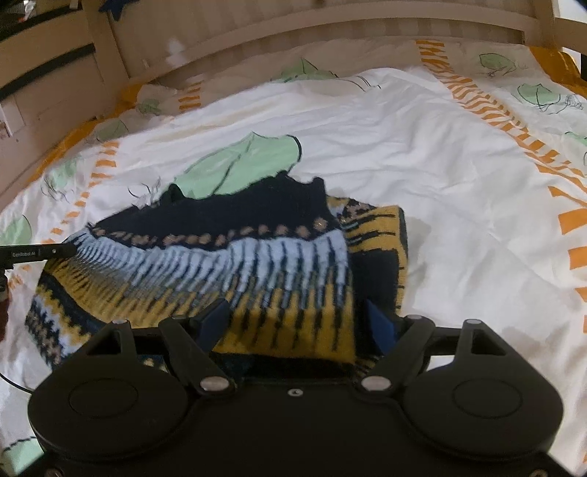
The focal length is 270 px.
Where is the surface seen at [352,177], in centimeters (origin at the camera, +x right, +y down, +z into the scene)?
(5.2, -6.4, 25.4)

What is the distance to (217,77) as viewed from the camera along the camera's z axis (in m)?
0.780

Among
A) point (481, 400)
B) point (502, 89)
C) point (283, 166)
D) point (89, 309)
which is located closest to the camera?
point (481, 400)

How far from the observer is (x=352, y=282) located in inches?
5.72

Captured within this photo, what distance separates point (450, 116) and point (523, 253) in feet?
0.630

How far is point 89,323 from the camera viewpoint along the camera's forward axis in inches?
6.94

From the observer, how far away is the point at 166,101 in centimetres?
83.6

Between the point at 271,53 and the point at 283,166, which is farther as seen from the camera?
the point at 271,53

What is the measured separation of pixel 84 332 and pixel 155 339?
0.538 feet

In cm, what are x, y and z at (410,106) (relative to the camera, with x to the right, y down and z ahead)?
(15.7, -19.1, 32.2)

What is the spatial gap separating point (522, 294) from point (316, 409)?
5.85 inches

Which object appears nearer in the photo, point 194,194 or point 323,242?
point 323,242

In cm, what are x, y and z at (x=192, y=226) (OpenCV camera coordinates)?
(-9.6, -1.6, 23.9)

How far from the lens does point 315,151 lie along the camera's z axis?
12.53 inches

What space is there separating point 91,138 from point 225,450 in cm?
102.5

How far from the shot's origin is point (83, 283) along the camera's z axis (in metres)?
0.218

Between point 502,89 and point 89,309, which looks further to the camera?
point 502,89

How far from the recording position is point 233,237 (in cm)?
20.7

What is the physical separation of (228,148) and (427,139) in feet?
1.031

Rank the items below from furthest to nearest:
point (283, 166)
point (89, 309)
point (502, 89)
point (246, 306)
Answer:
point (502, 89), point (283, 166), point (89, 309), point (246, 306)

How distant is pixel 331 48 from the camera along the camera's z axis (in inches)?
26.53

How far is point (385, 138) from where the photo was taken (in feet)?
1.000

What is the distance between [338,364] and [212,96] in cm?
89.4
